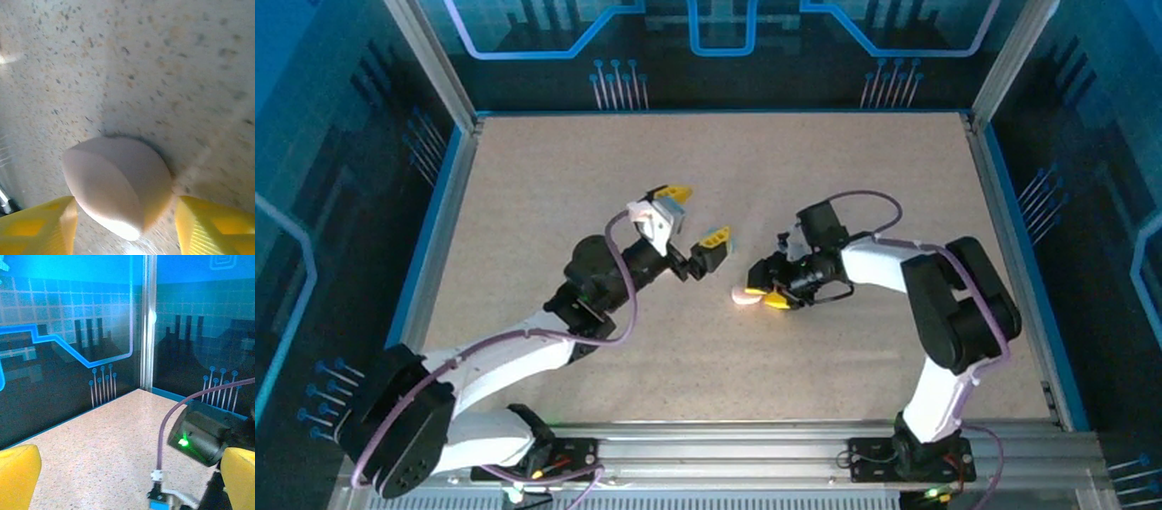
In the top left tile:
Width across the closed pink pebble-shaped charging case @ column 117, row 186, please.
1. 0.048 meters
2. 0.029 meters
1. 0.048 meters

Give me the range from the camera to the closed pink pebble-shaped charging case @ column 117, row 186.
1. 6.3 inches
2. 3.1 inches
2. 3.1 inches

